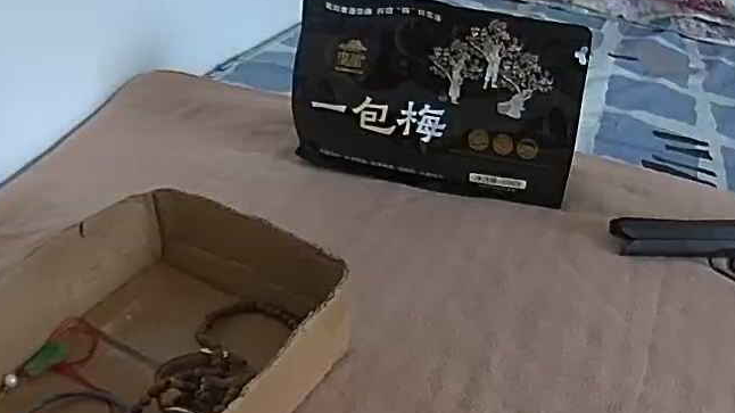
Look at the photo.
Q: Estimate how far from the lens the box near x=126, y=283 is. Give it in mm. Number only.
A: 452
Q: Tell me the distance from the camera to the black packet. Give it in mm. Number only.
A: 534
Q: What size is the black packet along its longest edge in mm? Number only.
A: 229
